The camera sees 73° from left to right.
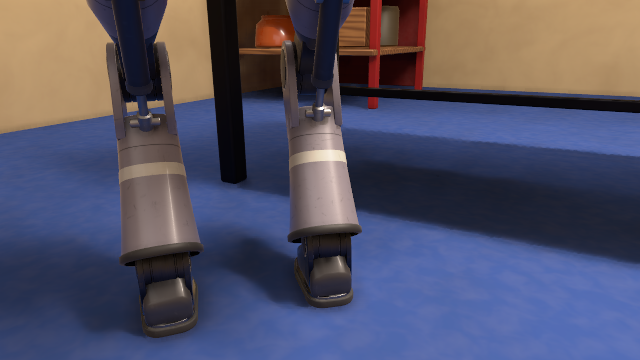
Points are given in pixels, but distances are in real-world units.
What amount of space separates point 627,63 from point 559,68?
0.480m

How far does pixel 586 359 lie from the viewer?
0.656 meters

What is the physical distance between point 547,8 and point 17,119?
3952 mm

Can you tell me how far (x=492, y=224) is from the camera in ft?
3.718

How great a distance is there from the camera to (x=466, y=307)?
785 mm

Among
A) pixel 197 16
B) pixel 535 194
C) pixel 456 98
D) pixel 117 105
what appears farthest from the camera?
pixel 197 16

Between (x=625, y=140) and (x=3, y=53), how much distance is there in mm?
3118

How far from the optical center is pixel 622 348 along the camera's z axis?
0.679 meters

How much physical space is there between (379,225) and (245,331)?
20.15 inches

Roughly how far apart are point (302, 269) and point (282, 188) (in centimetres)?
60.2

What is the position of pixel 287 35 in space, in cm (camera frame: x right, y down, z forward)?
(-25.5, -113.2, 340.0)

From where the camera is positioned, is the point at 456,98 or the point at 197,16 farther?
the point at 197,16

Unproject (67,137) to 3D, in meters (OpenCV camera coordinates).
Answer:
(-1.273, -0.214, 2.189)

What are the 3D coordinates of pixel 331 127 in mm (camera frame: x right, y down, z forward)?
(22, -99, 822)

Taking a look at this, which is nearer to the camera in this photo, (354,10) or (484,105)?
(354,10)

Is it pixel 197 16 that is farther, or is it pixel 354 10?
pixel 197 16

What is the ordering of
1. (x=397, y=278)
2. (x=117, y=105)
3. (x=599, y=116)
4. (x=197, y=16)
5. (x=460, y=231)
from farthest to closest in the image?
1. (x=197, y=16)
2. (x=599, y=116)
3. (x=460, y=231)
4. (x=397, y=278)
5. (x=117, y=105)

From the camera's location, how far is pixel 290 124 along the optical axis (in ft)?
2.722

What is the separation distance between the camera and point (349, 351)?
677 millimetres

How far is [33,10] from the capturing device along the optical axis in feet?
7.687

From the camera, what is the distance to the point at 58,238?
1071 mm

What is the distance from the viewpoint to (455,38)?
4.077 meters

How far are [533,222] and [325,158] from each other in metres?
0.671
